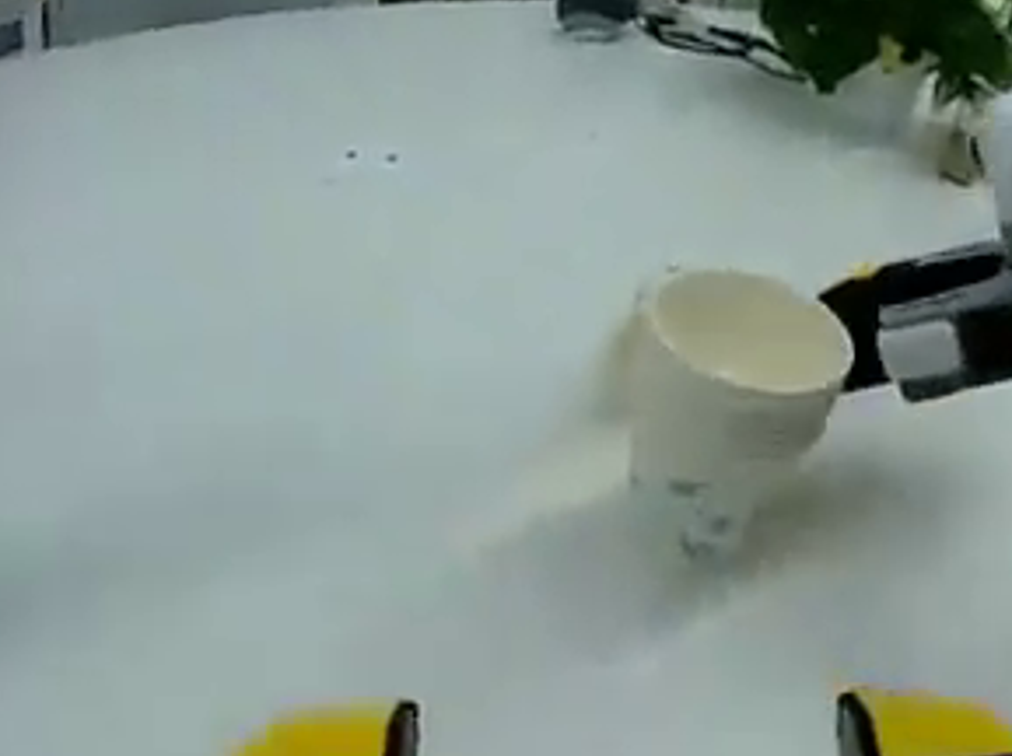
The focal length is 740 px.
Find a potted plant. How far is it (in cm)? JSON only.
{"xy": [870, 1], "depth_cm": 72.4}
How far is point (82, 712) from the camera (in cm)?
19.5
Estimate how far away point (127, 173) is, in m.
0.499
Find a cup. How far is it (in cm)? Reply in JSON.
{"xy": [754, 404], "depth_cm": 23.6}
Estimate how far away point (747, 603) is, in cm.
29.9
